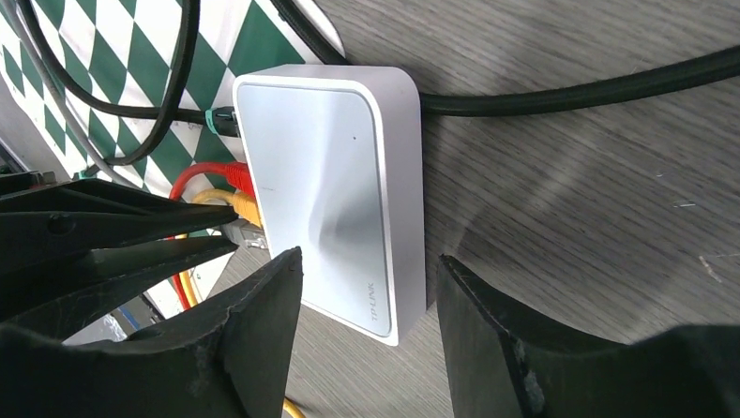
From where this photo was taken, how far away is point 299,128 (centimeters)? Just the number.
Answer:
13.3
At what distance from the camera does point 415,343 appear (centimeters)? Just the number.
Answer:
18.5
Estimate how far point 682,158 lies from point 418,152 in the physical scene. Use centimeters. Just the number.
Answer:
7.0
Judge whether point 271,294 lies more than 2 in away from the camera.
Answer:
yes
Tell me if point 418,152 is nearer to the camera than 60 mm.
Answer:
no
